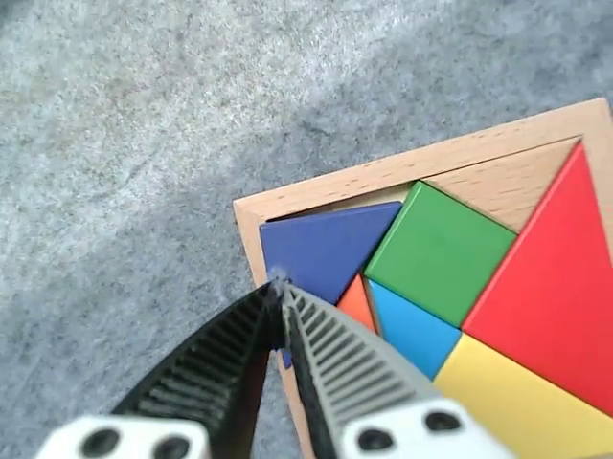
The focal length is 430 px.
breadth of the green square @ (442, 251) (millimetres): 34
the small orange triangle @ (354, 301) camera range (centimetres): 14.2
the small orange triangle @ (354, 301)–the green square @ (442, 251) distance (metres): 0.032
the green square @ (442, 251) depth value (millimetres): 136
